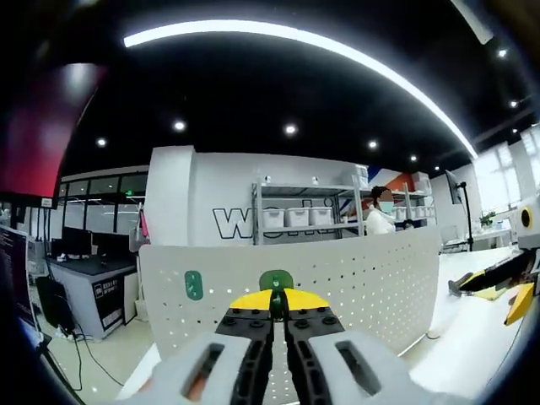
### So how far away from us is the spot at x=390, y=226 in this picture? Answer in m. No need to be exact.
1.41 m.

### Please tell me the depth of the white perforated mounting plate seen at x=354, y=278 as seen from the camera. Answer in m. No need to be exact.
0.27 m.

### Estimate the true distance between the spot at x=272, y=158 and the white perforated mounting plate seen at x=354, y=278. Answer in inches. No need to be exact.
117 in.

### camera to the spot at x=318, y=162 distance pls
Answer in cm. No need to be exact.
329 cm.

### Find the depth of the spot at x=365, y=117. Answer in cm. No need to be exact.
253 cm.

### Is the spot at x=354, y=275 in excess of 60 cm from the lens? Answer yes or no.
No.

